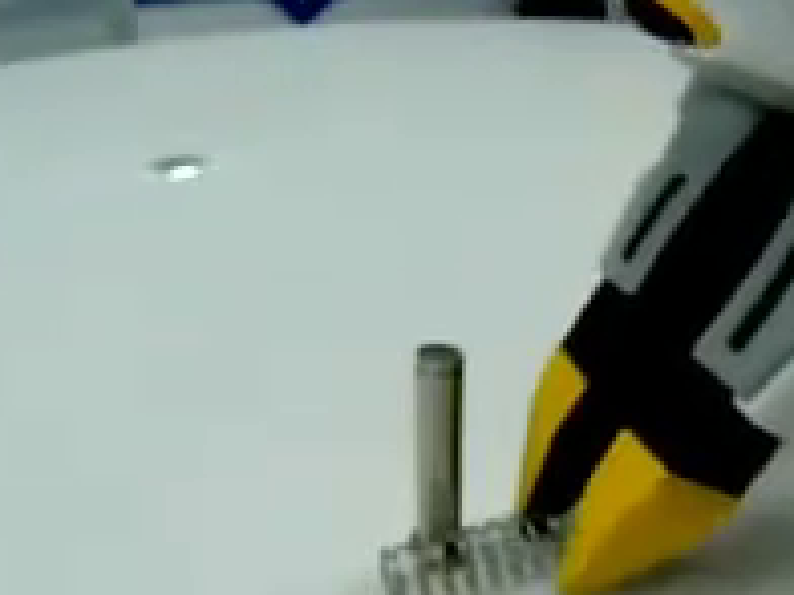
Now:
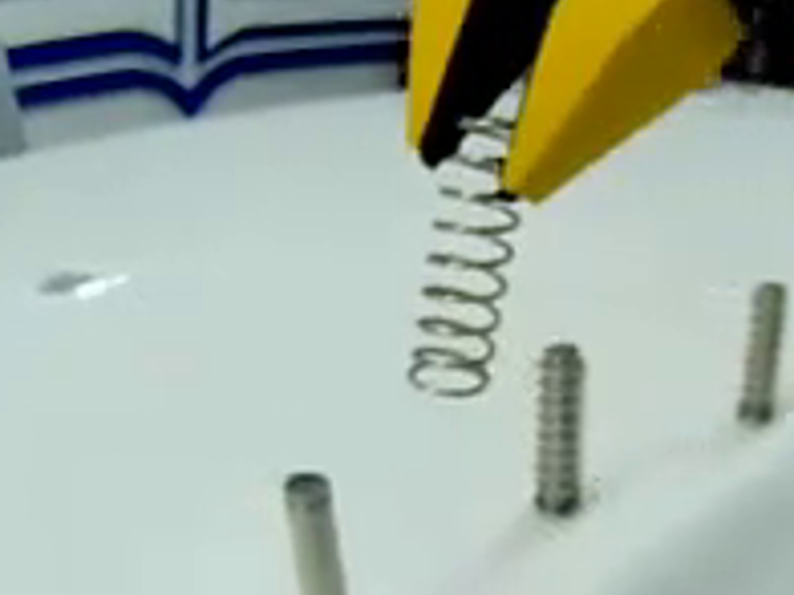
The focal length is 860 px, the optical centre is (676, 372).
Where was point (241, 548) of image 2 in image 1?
[345, 426]
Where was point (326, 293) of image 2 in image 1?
[443, 196]
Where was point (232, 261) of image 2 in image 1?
[349, 157]
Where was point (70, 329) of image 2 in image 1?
[177, 210]
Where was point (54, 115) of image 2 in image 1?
[167, 12]
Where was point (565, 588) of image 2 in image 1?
hidden
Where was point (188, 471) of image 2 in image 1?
[295, 348]
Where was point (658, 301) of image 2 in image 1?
hidden
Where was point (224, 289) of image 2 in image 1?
[340, 183]
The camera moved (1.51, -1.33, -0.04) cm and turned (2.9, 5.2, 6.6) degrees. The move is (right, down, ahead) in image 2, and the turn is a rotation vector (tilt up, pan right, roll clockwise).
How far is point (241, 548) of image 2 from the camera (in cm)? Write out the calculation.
Same point in image 1: (345, 426)
Lens distortion: too large to triangulate
Depth by eye: about 24.8 cm
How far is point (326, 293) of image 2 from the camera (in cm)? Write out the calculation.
Same point in image 1: (443, 196)
Lens distortion: too large to triangulate
Depth by eye: about 45.0 cm
